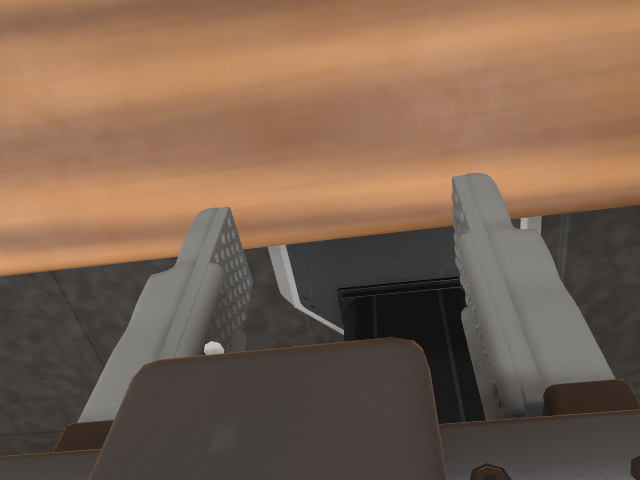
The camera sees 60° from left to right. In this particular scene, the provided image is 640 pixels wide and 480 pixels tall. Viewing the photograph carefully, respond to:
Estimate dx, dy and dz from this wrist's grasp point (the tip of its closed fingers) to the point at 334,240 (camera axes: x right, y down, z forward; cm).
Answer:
(1.8, 0.3, 78.6)

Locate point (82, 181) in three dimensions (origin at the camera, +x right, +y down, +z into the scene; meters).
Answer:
(-0.127, -0.031, 0.294)

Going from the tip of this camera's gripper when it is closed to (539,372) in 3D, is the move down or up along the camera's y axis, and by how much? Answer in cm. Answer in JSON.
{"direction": "down", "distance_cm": 2.3}

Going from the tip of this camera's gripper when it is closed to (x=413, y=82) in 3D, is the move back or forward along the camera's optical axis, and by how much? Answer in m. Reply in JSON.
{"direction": "forward", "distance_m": 0.095}

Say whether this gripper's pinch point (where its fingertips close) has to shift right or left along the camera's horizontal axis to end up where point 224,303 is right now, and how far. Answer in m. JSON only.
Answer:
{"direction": "left", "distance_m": 0.031}

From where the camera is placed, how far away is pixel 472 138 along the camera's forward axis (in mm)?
267

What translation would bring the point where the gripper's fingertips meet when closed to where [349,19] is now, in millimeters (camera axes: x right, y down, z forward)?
(6, -94, 82)

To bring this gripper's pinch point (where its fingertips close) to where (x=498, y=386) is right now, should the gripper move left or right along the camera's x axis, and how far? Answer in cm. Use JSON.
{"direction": "right", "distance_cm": 2.2}

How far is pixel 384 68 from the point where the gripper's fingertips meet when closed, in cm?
12.2

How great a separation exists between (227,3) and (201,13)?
1.3 cm

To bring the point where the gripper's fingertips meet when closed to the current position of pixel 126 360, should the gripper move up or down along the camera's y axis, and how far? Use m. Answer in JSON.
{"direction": "down", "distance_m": 0.026}

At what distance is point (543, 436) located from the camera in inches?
2.65

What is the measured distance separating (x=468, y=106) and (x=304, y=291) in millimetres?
776

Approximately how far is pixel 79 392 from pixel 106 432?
5.561 feet

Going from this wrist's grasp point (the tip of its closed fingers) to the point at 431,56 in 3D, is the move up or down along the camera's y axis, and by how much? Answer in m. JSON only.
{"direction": "up", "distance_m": 0.080}

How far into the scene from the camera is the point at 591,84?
24.9 cm

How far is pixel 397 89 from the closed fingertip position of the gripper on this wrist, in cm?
12.2

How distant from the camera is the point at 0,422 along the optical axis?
1699mm

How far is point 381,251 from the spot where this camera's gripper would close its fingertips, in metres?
0.799

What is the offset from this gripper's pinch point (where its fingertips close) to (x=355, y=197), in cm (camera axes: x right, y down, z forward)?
(1.1, -2.0, 13.1)
